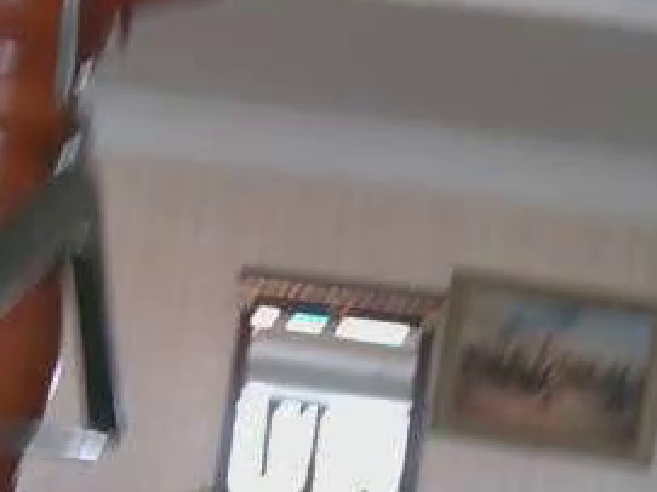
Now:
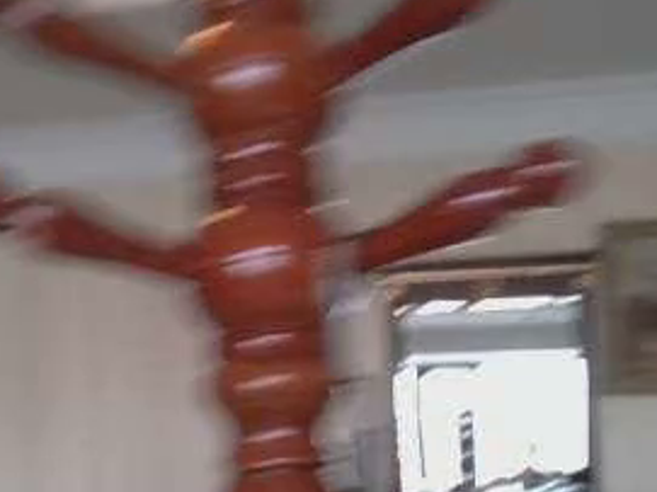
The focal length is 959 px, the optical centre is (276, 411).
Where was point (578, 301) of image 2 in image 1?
[420, 339]
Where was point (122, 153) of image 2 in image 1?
out of view
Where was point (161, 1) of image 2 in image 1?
out of view
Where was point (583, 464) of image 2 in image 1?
out of view
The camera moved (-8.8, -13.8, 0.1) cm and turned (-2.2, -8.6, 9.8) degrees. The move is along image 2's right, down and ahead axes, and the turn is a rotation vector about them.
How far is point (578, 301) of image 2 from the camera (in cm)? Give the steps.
In image 1: (420, 339)
Lens distortion: small
Corrected for the turn = (420, 339) rotated by (2.2, 8.6, -9.8) degrees = (554, 262)
Shift in y = 262 - 301 = -39 px
Pixels from centre = 262 - 411 = -149 px
Depth = (focal length × move down - pixels from centre × move ahead) / shift = (959 × (-13.8) - (-149) × 0.1) / (-39) = (-13234.2 - (-14.9)) / (-39) = -13219.3 / (-39) = 339.0 cm
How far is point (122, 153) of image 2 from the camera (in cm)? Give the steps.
In image 1: out of view, so can't triangulate
Depth by eye ≈ 370.6 cm
